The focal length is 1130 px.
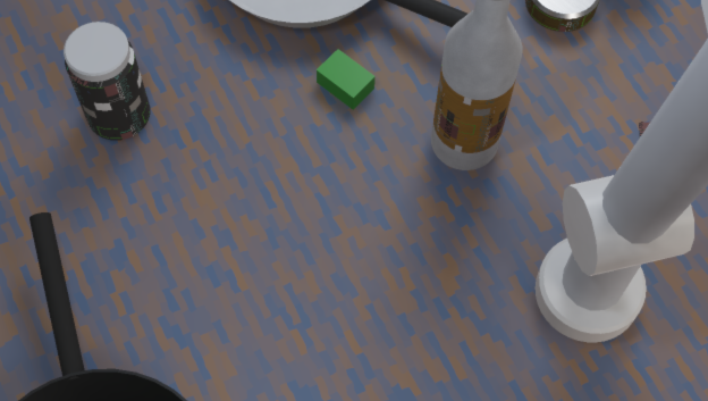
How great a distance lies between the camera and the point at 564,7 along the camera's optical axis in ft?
4.27

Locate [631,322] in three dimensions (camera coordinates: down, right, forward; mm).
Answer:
(123, 282, 1144)

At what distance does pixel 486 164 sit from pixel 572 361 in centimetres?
24.0

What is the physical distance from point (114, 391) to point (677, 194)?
57.7cm

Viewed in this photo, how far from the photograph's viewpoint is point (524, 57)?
131.4 cm

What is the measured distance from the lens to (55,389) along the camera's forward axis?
1.10 metres

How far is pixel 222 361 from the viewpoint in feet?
3.77

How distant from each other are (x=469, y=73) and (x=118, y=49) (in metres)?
0.36

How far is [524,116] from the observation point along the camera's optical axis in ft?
4.20

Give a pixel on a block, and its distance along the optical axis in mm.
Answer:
(345, 78), 1266 mm

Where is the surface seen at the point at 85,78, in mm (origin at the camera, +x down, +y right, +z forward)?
(-123, -273, 1146)

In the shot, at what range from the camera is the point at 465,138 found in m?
1.18

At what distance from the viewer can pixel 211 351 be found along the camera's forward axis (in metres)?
1.15

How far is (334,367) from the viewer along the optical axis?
3.765ft

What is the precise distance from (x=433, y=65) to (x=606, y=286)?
362 millimetres
